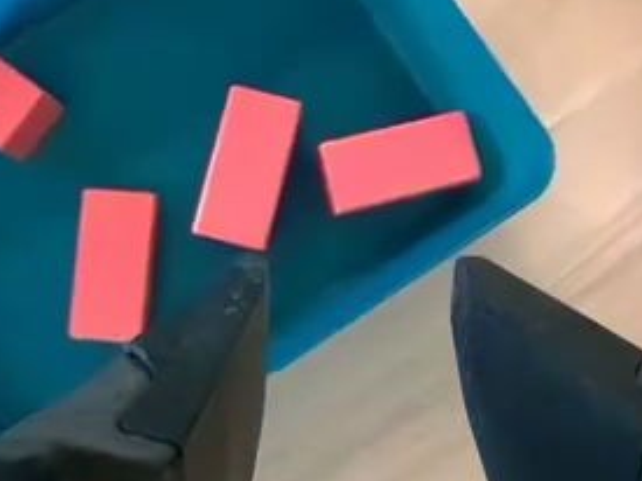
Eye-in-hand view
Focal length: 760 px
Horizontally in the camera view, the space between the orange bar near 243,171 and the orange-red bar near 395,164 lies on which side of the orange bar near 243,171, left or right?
Right.
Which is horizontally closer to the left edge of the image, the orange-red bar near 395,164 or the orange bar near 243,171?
The orange bar.
